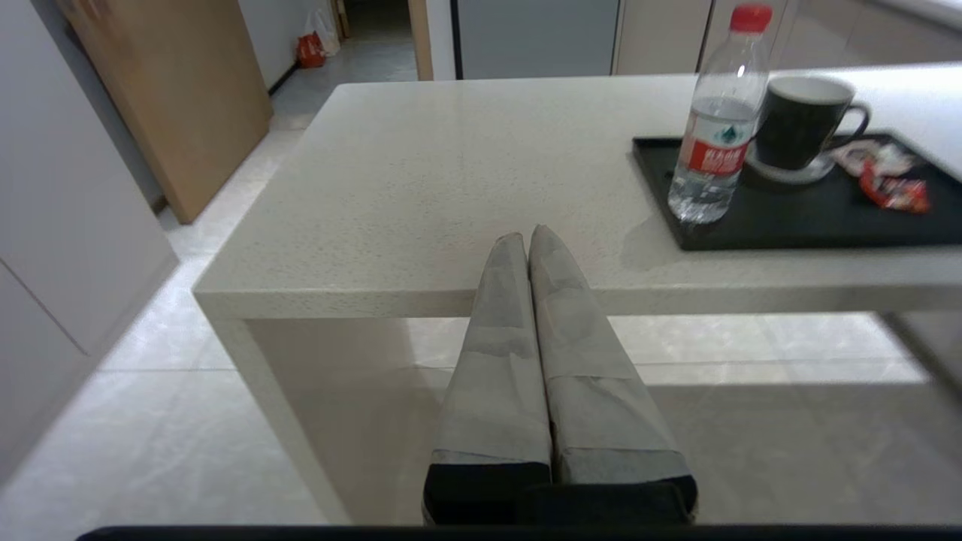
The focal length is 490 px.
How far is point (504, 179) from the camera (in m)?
0.641
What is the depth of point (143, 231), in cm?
173.4
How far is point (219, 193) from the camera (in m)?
2.401
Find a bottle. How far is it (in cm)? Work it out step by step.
Location: (713, 143)
Edges: (690, 106), (759, 124)
Apparent span = √((759 − 690)² + (124 − 106)²) = 71 px
Actual span ≈ 6.6 cm
Distance from the camera = focal length × actual span ÷ apparent span = 490 × 6.6 ÷ 71 = 45.5 cm
